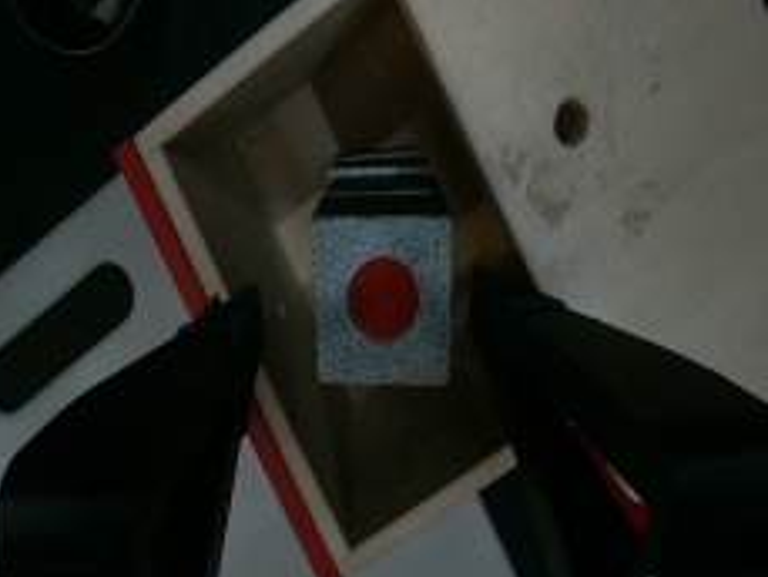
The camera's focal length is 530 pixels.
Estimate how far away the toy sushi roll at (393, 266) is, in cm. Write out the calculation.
Actual size ≈ 3.4 cm
Endpoints: (316, 266), (451, 266)
Apparent size = 451 - 316 = 135 px
Depth = focal length · actual size / apparent size = 530 · 3.4 / 135 = 13.3 cm
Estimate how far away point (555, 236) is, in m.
0.143
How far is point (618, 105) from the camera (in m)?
0.140
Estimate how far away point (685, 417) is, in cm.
7.5
